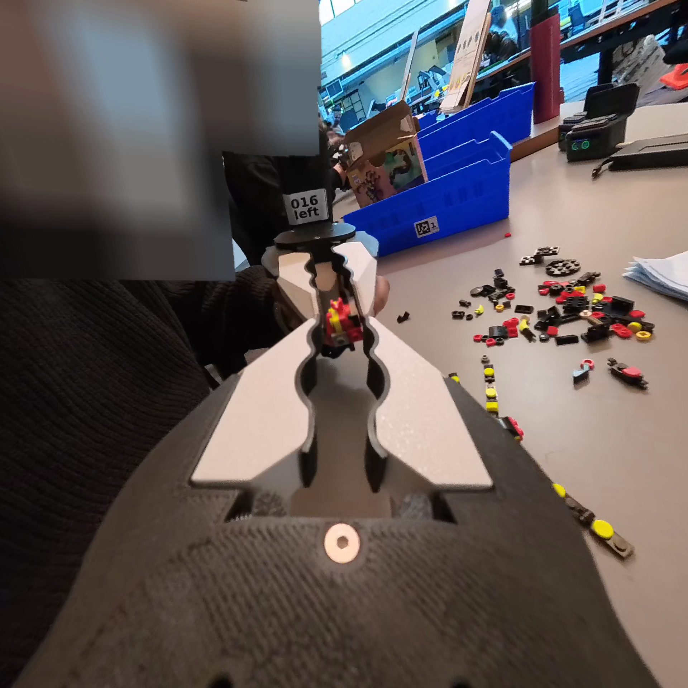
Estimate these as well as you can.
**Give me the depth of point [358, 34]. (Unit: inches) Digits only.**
186

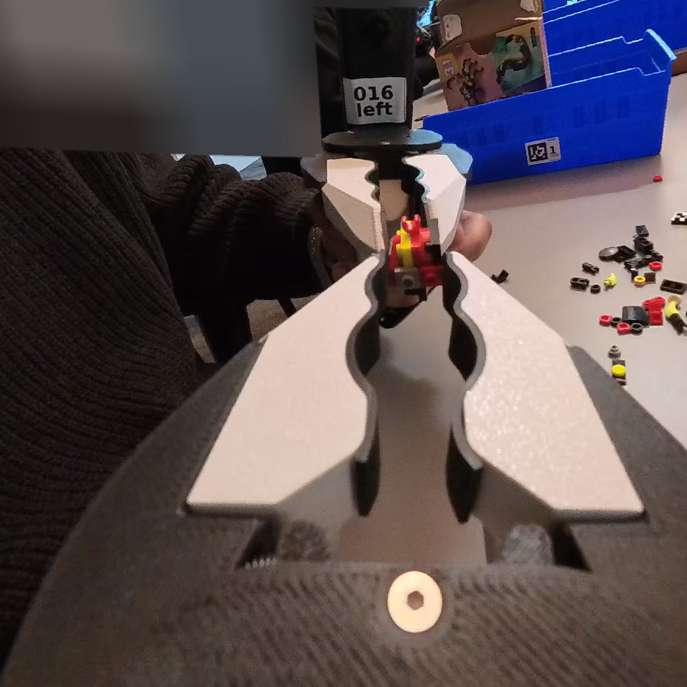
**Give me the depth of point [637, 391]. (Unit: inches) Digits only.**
10

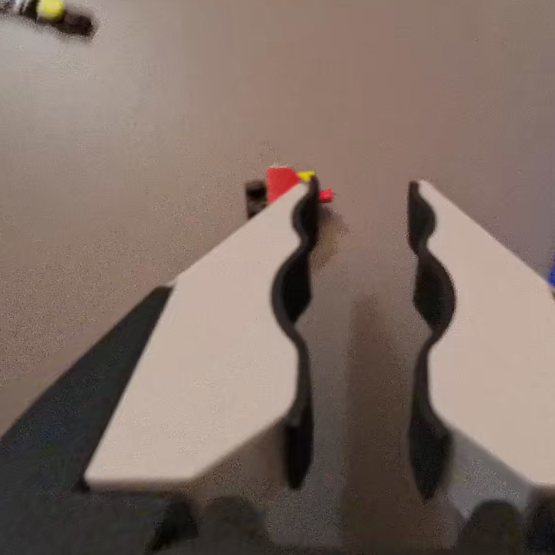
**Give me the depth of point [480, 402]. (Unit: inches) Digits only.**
3

